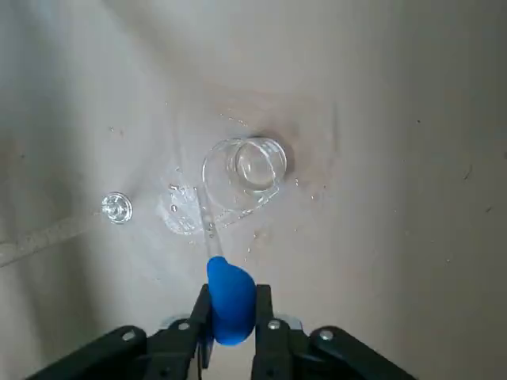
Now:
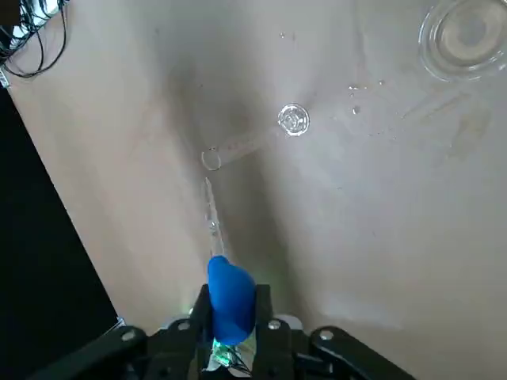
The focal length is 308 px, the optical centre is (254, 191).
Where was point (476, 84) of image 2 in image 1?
[264, 204]
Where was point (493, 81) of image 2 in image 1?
[275, 204]
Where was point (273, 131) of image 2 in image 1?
[96, 217]
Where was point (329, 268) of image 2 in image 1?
hidden
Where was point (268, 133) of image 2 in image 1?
[92, 216]
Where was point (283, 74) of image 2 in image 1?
[109, 163]
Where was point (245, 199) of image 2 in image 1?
[62, 282]
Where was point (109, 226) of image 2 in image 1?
out of view
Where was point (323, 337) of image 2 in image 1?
on the gripper
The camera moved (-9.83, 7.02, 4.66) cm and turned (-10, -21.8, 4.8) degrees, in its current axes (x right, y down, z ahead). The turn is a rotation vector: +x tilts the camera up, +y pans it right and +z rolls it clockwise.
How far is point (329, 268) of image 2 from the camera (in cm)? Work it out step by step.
Same point in image 1: hidden, so can't triangulate
Depth by eye: about 65.3 cm
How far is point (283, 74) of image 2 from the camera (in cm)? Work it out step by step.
Same point in image 1: (109, 163)
Lens distortion: small
Without the rotation = (109, 163) rotated by (10, 21.8, -4.8) degrees = (230, 119)
Parallax in x = 230 - 283 = -53 px
Pixels from centre = 230 - 254 = -24 px
Depth = (focal length * move right - pixels from centre * move ahead) / parallax = (308 * (-9.83) - (-24) * 4.66) / (-53) = (-3027.64 - (-111.84)) / (-53) = -2915.8 / (-53) = 55.0 cm
